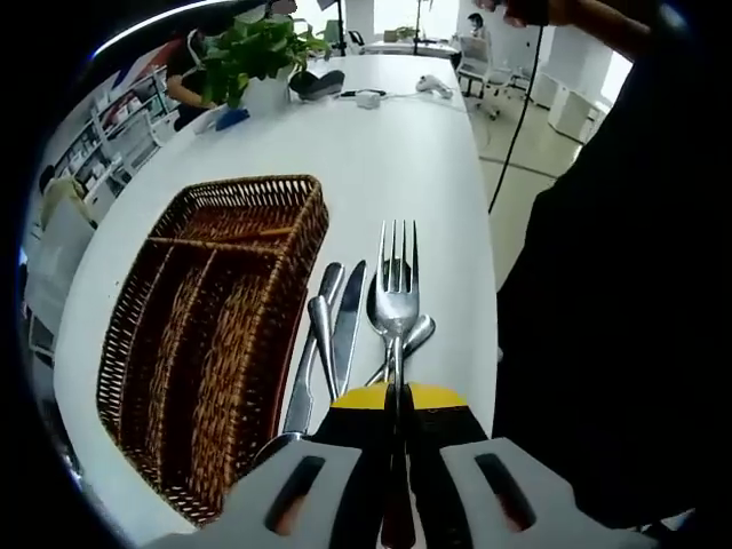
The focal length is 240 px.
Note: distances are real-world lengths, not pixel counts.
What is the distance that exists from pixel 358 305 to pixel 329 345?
43 millimetres

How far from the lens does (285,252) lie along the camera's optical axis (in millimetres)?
178

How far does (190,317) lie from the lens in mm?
157

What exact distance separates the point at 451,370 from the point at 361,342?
77 mm

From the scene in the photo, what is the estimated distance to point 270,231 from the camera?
0.242 m

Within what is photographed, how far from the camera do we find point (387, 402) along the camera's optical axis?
0.092 m

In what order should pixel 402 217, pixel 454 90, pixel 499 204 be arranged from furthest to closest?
1. pixel 499 204
2. pixel 454 90
3. pixel 402 217

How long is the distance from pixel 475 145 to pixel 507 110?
10.034 ft

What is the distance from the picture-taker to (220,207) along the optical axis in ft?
0.901

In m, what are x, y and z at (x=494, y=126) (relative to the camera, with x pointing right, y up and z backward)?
(1.070, 1.570, -1.900)

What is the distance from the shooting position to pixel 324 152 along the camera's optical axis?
33.9 cm

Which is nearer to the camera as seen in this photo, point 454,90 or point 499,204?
point 454,90

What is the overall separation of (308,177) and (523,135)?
2586 mm

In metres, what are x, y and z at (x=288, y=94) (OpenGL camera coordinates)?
(-0.287, 0.536, -0.490)

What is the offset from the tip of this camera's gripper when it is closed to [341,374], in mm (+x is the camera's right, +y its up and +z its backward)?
(-35, -24, -56)

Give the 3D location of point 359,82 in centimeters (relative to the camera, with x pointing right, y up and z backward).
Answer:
(-9.7, 65.8, -59.4)

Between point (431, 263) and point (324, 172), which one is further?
point (324, 172)

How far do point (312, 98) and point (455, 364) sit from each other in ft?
2.274

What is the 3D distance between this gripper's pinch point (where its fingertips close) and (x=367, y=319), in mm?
82

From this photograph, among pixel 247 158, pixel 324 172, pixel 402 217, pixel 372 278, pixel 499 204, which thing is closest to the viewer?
pixel 372 278

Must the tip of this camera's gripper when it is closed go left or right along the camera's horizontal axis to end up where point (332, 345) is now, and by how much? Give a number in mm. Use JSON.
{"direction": "left", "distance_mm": 44}

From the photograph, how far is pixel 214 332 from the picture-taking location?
18.6cm

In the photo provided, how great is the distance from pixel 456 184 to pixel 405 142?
0.435 feet

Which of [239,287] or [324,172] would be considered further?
[324,172]

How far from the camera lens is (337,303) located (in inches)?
8.24

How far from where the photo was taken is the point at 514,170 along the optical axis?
1487 mm

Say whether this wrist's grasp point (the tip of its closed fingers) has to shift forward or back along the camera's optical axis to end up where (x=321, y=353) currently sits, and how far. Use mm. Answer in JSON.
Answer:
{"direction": "forward", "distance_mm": 62}
